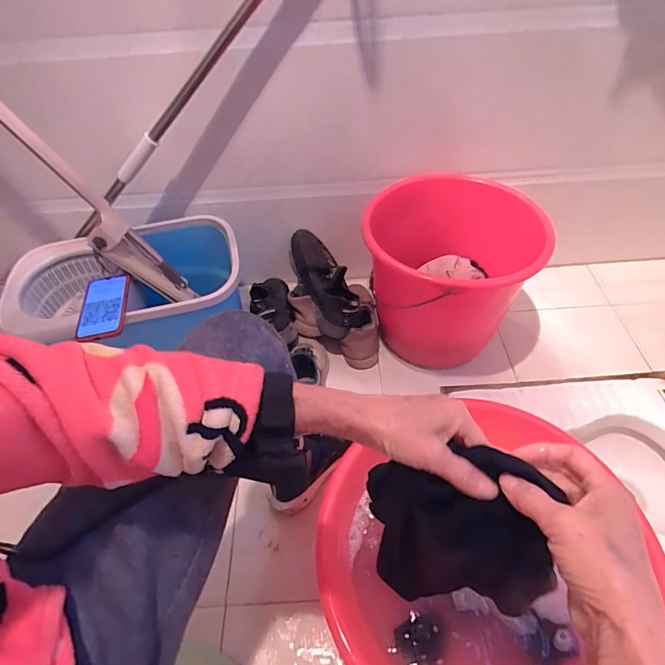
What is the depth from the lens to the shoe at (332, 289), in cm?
97.1
